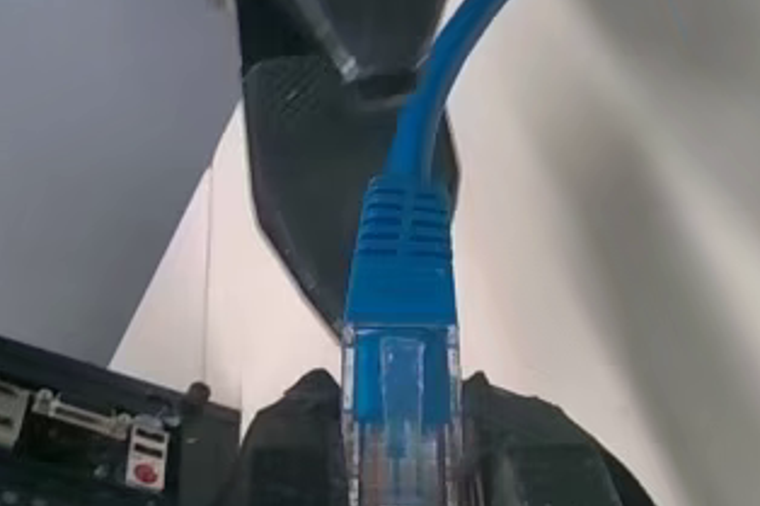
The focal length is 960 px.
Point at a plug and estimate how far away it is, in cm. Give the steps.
Position in the image: (402, 315)
Opposite edges: (344, 359), (458, 359)
Size in pixels = 458 - 344 = 114 px
Real size ≈ 1.1 cm
Depth = focal length · real size / size in pixels = 960 · 1.1 / 114 = 9.3 cm
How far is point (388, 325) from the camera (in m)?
0.092
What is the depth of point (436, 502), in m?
0.086
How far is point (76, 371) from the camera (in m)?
0.381
